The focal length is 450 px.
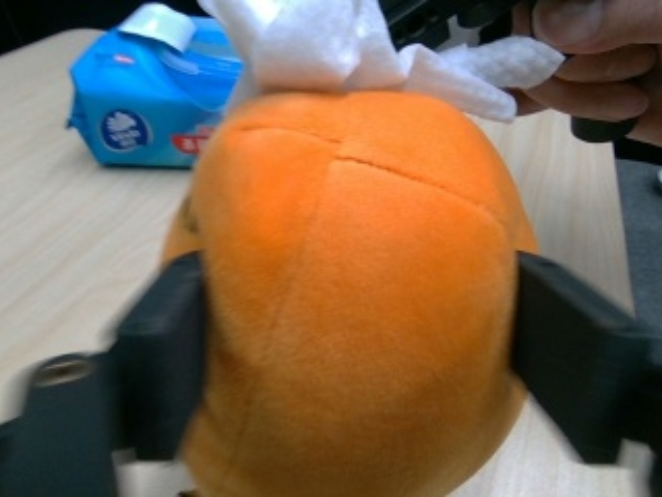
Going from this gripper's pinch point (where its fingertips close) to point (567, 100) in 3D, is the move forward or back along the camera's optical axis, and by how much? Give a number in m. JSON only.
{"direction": "forward", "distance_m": 0.057}

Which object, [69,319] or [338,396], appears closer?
[338,396]

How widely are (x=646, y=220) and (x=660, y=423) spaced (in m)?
1.473

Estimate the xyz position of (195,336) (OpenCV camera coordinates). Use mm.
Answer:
(-23, 15, 74)

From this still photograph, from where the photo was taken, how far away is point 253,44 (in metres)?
0.101

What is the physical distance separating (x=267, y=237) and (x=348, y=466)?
0.041 m

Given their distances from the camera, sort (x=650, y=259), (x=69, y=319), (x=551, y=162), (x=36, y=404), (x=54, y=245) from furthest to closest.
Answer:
(x=650, y=259) → (x=551, y=162) → (x=54, y=245) → (x=69, y=319) → (x=36, y=404)

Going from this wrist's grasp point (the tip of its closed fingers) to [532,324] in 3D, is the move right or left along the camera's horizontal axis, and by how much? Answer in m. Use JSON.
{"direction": "right", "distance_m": 0.031}

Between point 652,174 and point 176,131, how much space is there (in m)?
1.605

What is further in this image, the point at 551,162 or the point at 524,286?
the point at 551,162

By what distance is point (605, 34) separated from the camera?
0.126m

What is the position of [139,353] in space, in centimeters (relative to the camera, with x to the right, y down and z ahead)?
(-2.7, 1.5, 6.2)

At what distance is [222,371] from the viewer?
0.077m

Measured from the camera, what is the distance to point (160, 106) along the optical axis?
27.6 cm

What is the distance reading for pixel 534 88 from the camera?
0.171 meters

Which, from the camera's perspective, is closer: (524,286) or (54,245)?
(524,286)

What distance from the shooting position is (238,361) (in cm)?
7.5

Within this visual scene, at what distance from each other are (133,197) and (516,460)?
0.837ft

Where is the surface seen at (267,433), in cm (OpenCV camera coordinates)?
(-1.1, 3.1, 7.5)

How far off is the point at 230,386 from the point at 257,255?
0.023m

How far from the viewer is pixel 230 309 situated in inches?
3.03

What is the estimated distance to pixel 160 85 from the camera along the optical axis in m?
0.277

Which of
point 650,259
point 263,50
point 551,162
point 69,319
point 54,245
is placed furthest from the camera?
point 650,259

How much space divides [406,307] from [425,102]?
56mm

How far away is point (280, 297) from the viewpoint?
75 mm

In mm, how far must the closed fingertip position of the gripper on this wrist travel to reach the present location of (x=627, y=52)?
125

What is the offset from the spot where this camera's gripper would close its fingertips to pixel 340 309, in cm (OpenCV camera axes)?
(-0.5, 0.3, -3.9)
